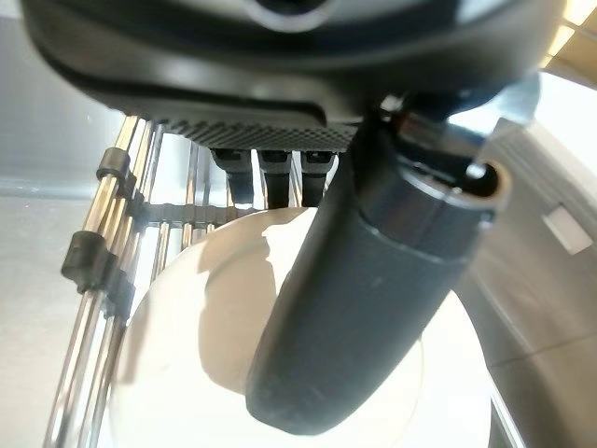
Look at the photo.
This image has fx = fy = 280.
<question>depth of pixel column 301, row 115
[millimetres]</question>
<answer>60 mm.</answer>
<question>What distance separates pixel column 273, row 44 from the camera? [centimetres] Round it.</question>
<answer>4 cm.</answer>
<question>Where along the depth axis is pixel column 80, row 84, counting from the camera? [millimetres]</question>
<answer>52 mm.</answer>
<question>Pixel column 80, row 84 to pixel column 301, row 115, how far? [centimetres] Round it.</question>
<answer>4 cm.</answer>
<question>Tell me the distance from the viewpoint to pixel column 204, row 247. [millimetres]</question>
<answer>149 mm.</answer>
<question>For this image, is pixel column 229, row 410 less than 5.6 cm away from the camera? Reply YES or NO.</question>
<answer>NO.</answer>
